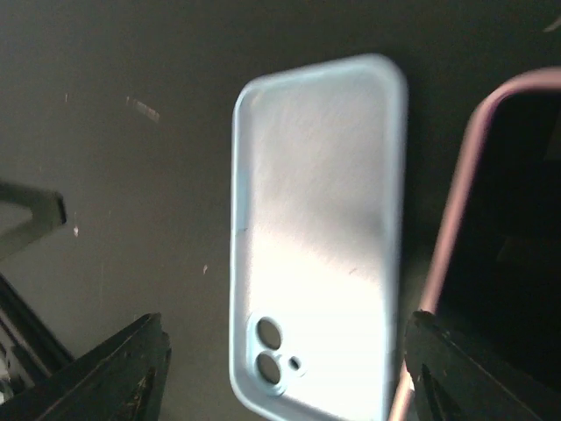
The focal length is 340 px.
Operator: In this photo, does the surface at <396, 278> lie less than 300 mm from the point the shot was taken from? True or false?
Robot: true
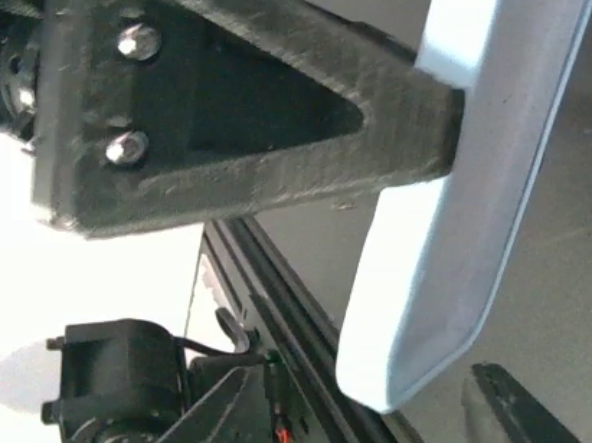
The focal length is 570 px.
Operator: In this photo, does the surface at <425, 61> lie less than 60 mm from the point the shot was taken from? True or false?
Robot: false
